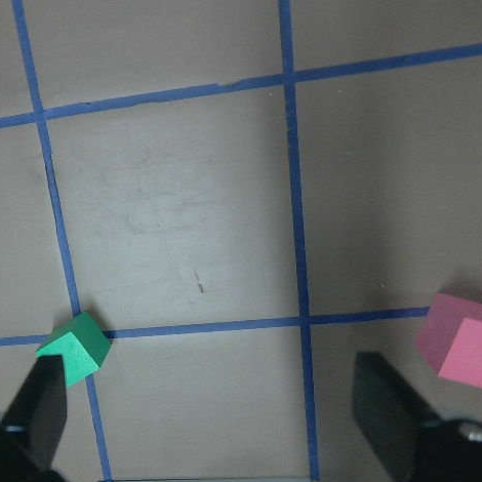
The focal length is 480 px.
lateral delta fingertips to the green cube 4.4 inches to the left.
Along the gripper's pointing direction, how far is the fingertip plane from the green cube? 11.4 inches.
